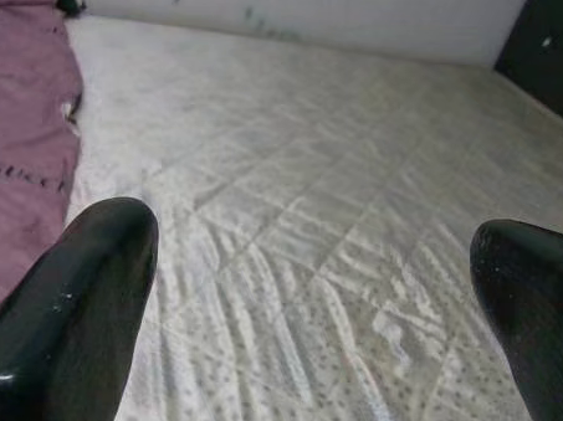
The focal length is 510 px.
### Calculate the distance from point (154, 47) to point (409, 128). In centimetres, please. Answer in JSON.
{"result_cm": 57.9}

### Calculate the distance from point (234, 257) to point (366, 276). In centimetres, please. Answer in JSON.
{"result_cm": 17.7}

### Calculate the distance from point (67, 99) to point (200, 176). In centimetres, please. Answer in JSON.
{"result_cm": 24.8}

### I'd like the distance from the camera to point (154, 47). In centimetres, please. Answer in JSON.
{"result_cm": 109.4}

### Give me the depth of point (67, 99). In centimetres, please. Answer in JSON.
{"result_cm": 78.9}

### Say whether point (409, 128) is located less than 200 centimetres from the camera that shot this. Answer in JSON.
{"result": true}

